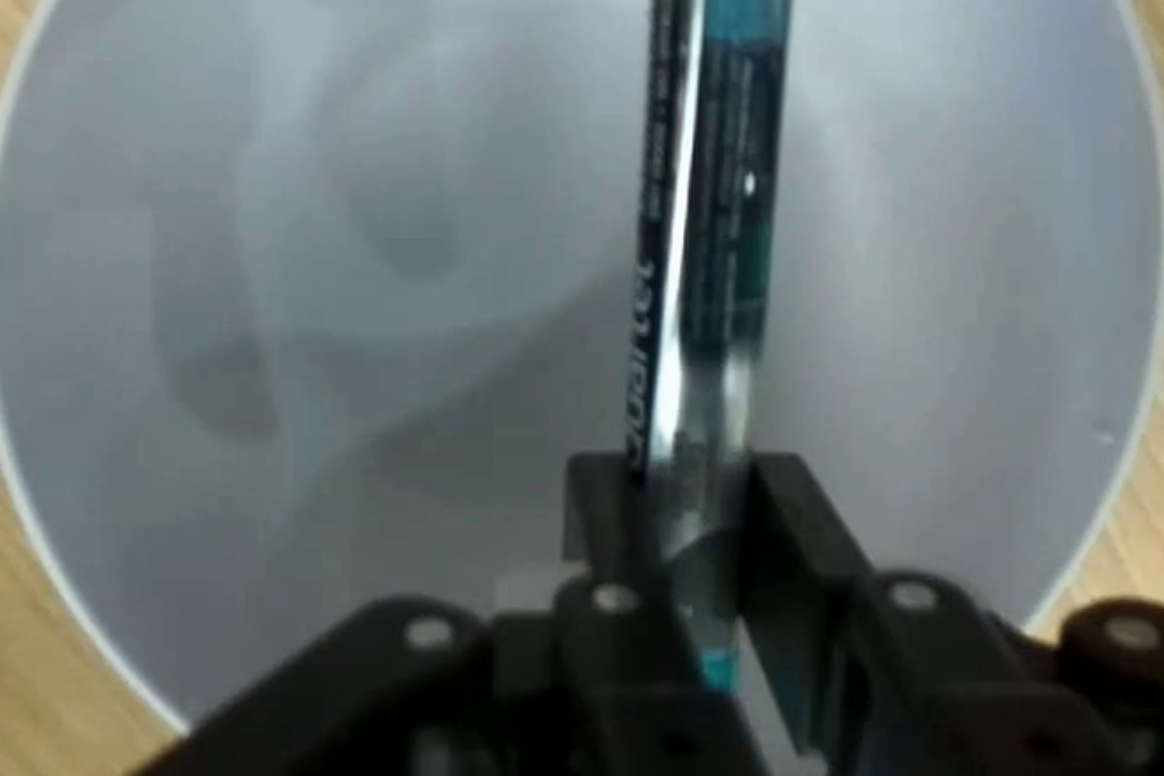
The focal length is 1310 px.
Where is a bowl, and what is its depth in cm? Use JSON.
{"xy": [152, 164], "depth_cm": 20.1}
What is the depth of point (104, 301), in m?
0.197
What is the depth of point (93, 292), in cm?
19.4
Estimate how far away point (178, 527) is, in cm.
20.9
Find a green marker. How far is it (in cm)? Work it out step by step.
Position in the image: (711, 164)
Endpoints: (637, 248), (772, 259)
Span in the image = sqrt((772 - 637)^2 + (259 - 248)^2) = 135 px
Physical span ≈ 1.5 cm
Depth = focal length * physical span / span in the image = 1310 * 1.5 / 135 = 14.6 cm
